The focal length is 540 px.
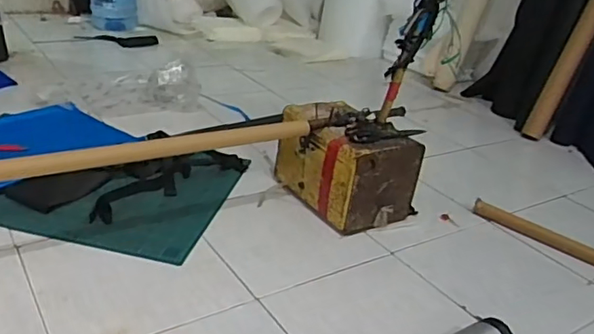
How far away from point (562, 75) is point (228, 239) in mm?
1257

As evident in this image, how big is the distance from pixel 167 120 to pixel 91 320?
94.5cm

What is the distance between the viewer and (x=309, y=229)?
4.409 feet

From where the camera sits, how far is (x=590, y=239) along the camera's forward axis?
5.842 feet

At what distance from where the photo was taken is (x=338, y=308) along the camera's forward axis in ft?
3.593

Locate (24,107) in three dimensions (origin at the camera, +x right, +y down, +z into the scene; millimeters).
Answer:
(-958, -208, 1867)

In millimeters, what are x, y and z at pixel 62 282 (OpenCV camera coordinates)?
(-480, 235, 1087)

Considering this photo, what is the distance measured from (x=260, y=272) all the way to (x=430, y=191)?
59.7cm

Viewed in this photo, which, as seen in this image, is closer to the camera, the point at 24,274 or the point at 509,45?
the point at 24,274

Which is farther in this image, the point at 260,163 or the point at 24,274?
the point at 260,163

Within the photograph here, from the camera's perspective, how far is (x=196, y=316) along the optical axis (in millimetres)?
1047

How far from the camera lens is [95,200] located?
4.380 feet

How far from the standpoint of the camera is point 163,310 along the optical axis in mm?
1049

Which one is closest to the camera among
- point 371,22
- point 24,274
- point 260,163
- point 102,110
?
point 24,274

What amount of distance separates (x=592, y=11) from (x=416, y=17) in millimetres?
791

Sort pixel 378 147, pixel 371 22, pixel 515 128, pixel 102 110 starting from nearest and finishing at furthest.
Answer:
pixel 378 147, pixel 102 110, pixel 515 128, pixel 371 22

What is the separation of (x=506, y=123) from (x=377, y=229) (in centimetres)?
105.2

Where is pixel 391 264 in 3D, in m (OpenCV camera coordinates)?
(0.223, 0.230, 1.277)

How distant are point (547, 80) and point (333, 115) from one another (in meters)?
0.900

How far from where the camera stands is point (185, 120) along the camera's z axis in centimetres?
193.4

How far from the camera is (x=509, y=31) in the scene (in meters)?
2.177

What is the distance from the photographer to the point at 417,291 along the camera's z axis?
1.214 meters

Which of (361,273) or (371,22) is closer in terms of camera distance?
(361,273)
